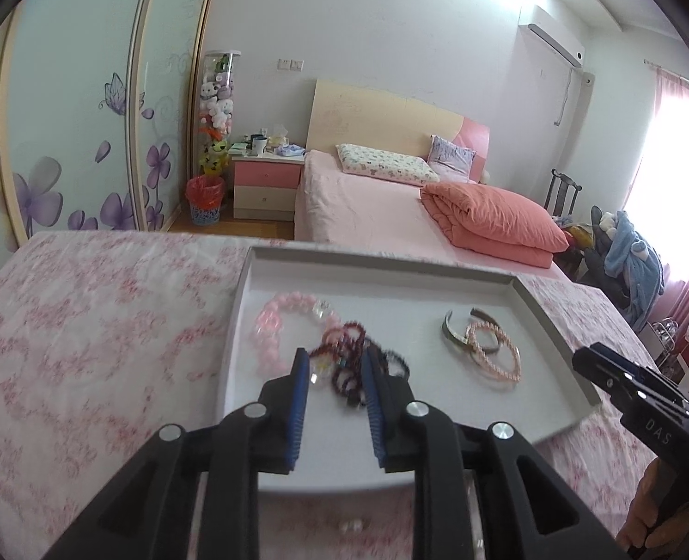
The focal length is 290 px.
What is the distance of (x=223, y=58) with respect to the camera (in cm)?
130.0

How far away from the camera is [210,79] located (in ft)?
4.44

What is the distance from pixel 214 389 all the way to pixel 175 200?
1941 mm

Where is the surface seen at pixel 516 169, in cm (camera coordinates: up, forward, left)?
(109.6, 227.8, -170.5)

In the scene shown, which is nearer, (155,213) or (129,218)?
(129,218)

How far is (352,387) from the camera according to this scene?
0.625 ft

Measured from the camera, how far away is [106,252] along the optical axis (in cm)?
25.0

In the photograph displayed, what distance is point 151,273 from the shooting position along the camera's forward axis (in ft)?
0.80

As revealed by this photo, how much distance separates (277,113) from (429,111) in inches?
44.72

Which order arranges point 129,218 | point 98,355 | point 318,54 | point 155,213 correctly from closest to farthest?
point 98,355 → point 129,218 → point 155,213 → point 318,54

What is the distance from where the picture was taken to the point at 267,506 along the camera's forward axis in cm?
11.7

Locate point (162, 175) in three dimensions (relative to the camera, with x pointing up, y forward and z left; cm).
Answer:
(64.7, 138.9, 109.8)

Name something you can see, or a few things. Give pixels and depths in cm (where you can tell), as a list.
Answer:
- pink striped bangle (494, 351)
- pink bed (383, 208): 131.0 cm
- wardrobe (74, 125)
- pale pink bead bracelet (268, 333)
- nightstand (268, 180): 172.7 cm
- grey tray (545, 328): 26.9 cm

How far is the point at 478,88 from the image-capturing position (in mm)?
1769

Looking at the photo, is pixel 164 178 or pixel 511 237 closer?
pixel 511 237

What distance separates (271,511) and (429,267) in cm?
27.0

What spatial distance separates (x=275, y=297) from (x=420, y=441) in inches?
7.63

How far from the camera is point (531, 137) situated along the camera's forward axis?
207.4 centimetres
